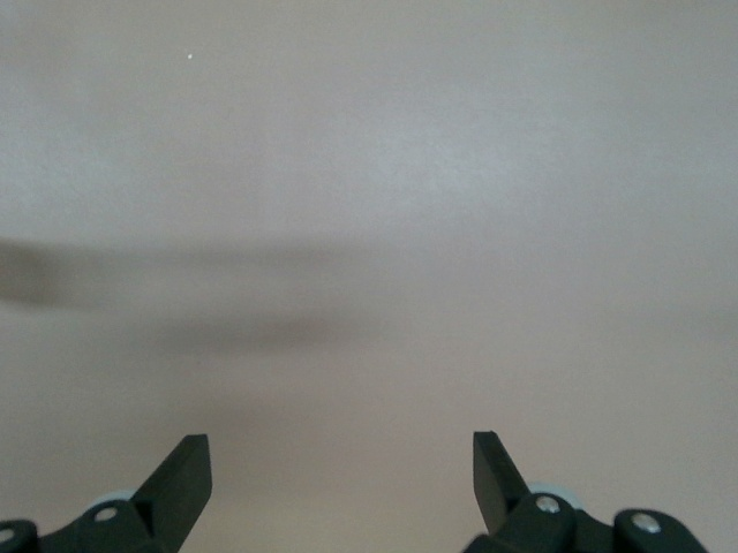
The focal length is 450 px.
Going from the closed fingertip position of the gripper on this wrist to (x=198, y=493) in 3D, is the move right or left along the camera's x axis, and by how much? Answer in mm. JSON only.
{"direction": "left", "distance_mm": 44}

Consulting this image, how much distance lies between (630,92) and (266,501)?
27.29 inches

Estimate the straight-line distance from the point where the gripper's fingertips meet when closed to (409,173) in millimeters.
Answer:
416

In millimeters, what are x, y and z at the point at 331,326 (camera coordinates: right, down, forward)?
(-51, 61, 563)

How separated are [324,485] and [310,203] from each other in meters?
0.377

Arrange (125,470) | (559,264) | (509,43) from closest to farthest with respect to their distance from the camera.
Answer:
(509,43) → (559,264) → (125,470)

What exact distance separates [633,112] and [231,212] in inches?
19.45

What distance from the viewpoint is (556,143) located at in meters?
0.529

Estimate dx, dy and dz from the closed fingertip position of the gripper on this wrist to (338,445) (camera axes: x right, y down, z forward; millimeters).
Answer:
(-34, 162, 427)

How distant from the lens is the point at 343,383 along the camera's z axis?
0.576m

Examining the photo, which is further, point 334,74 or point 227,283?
point 227,283

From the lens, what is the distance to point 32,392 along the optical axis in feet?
1.863

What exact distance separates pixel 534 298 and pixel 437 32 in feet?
1.108

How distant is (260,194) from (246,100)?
4.23 inches

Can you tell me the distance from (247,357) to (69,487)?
0.307 metres

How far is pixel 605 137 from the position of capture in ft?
1.737

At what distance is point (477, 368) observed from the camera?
57.6cm

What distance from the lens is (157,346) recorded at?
0.562m

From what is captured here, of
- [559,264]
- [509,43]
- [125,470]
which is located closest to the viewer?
[509,43]

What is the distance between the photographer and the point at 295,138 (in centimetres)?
52.2

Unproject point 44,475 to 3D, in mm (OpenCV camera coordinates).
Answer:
(-436, 263, 589)

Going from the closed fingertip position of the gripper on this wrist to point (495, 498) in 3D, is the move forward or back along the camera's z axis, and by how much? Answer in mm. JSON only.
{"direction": "back", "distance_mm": 40}

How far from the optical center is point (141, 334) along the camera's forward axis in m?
0.559

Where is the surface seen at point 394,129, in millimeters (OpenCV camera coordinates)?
(27, -175, 523)

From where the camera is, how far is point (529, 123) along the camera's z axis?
525 mm

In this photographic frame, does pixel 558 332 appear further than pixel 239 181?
Yes
